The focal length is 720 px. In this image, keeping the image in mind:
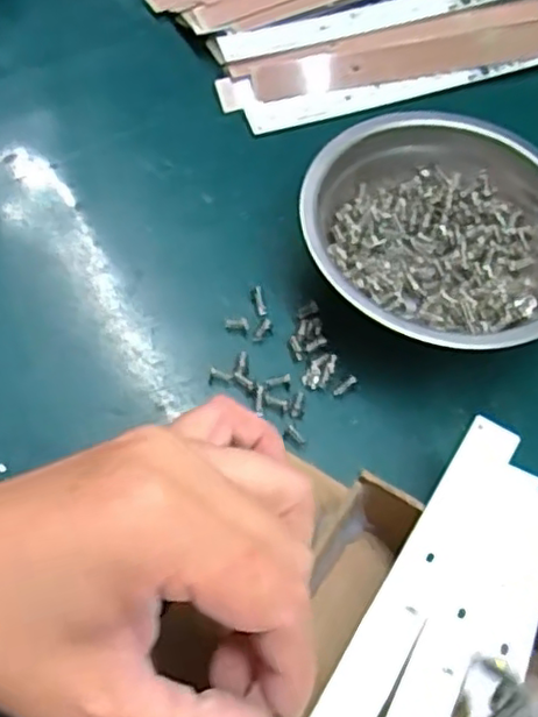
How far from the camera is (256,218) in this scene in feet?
1.198

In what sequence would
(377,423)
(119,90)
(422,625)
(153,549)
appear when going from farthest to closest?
(119,90) > (377,423) > (422,625) > (153,549)

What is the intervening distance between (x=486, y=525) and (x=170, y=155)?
24.2 cm

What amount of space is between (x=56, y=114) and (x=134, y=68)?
58mm

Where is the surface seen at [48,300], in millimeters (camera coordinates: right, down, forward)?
(-101, -26, 332)

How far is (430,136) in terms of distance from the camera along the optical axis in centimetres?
35.9

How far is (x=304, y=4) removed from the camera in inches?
16.39

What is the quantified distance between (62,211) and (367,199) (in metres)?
0.147

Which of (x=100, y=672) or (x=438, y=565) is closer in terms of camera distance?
(x=100, y=672)

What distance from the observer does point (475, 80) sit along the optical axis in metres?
0.427

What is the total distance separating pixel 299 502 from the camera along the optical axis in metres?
0.213

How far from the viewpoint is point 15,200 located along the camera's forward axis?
35.5 centimetres

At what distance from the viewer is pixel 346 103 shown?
1.334ft

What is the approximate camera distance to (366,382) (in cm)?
31.9

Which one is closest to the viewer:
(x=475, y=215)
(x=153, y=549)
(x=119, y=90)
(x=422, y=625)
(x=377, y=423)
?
(x=153, y=549)

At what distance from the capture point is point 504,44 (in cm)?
42.8

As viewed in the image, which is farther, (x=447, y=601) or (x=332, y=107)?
(x=332, y=107)

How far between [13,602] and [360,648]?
0.116 metres

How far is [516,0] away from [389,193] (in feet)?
0.542

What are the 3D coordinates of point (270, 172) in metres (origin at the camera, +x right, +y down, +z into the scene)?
(0.001, -0.095, 0.380)

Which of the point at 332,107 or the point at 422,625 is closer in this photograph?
the point at 422,625

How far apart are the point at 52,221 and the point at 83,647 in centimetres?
23.4

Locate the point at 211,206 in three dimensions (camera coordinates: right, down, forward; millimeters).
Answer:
(-29, -75, 365)
